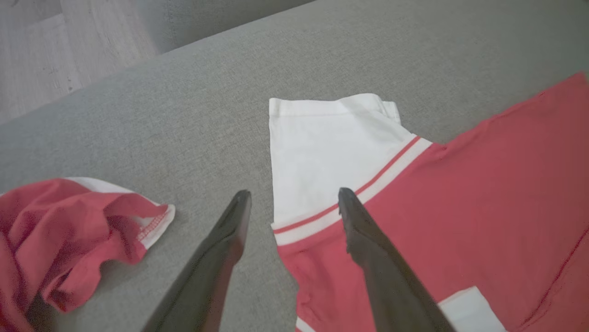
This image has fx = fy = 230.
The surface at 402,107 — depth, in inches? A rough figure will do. 9 inches
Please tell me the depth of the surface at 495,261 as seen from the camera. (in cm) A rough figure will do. 18 centimetres
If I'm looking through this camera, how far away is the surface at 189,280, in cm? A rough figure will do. 6 centimetres
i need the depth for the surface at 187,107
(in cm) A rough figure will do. 21 centimetres
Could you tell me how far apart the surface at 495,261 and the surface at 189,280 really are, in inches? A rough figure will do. 9 inches
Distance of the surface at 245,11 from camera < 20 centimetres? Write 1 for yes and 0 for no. 0
